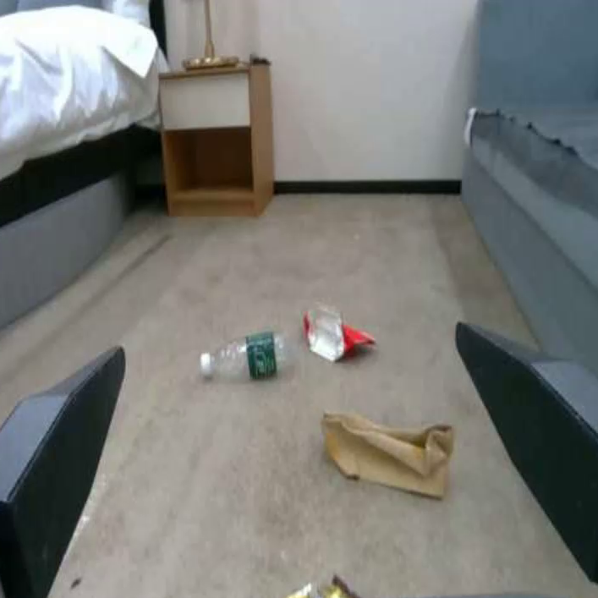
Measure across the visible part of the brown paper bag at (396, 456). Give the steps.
Real size ~ 16.8 cm
Endpoints: (325, 448), (448, 462)
Apparent size = sqrt((448 - 325)**2 + (462 - 448)**2) = 124 px
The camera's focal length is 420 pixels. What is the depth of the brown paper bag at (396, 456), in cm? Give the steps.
Depth = focal length * real size / apparent size = 420 * 16.8 / 124 = 56.9 cm
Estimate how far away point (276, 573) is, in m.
0.498
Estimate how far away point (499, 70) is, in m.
1.483
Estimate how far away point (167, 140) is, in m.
1.726
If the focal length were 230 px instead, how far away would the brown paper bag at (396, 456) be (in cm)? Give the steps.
Depth = focal length * real size / apparent size = 230 * 16.8 / 124 = 31.2 cm
